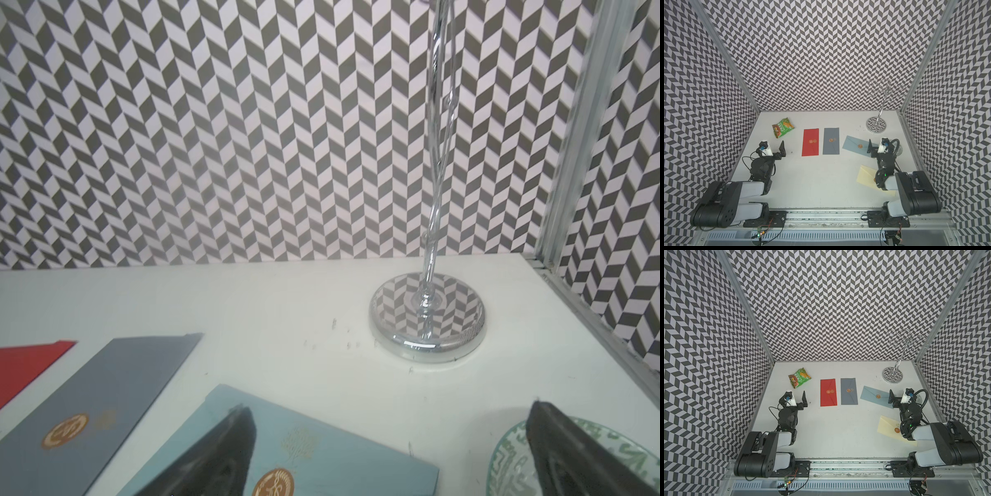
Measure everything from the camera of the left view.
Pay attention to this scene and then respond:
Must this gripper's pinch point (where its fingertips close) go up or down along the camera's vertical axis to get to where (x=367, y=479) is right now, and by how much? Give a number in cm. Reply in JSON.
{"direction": "down", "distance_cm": 10.1}

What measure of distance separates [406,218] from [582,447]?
0.409 metres

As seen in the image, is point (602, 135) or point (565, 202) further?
point (565, 202)

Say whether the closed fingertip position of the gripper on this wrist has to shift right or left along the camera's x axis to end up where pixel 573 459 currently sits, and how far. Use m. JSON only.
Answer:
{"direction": "right", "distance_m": 0.046}

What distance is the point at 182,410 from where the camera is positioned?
0.887 ft

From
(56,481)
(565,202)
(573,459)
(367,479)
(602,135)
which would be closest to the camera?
(573,459)

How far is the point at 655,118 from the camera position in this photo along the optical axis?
10.32 inches

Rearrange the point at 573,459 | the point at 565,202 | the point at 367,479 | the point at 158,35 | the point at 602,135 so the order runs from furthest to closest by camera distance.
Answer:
the point at 158,35, the point at 565,202, the point at 602,135, the point at 367,479, the point at 573,459

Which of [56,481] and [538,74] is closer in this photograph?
[56,481]

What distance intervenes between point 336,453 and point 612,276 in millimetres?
401

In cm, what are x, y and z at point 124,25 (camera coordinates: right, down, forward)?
(-26.3, -27.0, 41.9)

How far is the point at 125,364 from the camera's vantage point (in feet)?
1.092

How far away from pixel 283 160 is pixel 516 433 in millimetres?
427

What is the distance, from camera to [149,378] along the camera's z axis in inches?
12.20

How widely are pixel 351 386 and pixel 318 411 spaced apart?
0.037 meters

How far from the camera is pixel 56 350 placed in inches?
14.51

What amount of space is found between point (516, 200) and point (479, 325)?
9.73 inches

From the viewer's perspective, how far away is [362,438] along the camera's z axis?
0.710 feet

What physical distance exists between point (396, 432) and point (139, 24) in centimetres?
54.7

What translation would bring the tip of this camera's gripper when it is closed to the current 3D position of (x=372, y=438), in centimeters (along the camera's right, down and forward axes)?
(2.0, 9.0, 12.3)

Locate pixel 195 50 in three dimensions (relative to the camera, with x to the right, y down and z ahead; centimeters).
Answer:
(-17.8, -24.8, 41.6)

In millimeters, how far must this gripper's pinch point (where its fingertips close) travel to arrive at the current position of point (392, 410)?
166

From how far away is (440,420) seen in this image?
0.713 feet

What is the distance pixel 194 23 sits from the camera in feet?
1.323

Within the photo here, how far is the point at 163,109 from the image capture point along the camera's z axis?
0.454 meters

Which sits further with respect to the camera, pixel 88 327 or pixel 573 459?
pixel 88 327

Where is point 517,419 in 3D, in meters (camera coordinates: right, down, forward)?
(0.156, 0.134, 0.205)
